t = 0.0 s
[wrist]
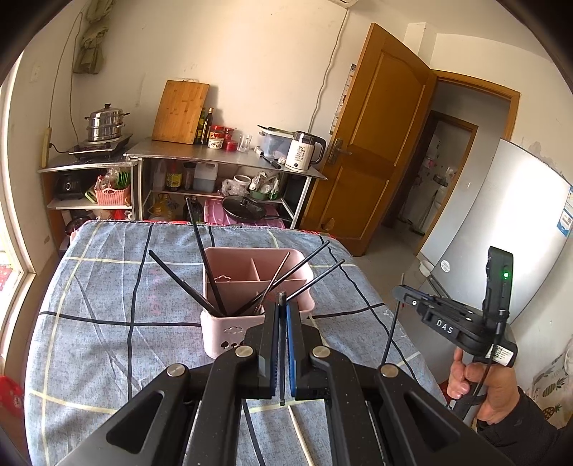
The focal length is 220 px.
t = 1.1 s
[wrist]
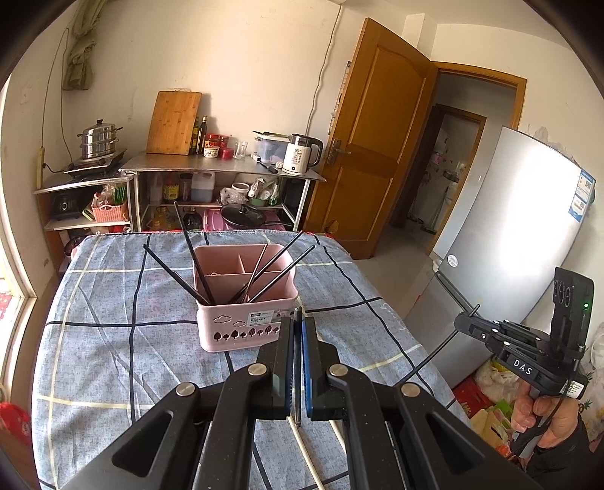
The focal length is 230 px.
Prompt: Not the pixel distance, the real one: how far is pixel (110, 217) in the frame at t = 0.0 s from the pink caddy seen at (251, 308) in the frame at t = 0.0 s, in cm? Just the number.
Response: 150.2

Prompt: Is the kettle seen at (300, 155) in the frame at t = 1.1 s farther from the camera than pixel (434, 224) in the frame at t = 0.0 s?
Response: no

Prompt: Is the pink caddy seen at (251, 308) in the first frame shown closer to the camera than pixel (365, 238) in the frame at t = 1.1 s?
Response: yes

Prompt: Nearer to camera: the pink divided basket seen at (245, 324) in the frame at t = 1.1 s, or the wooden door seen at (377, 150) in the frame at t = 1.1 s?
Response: pink divided basket

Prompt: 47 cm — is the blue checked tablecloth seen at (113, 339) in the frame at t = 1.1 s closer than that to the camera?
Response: yes

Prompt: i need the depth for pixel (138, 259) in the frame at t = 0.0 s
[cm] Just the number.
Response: 39.7

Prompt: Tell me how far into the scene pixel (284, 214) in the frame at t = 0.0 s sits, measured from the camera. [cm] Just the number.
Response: 162.3

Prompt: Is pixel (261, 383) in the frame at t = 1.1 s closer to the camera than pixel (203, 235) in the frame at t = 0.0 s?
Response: yes

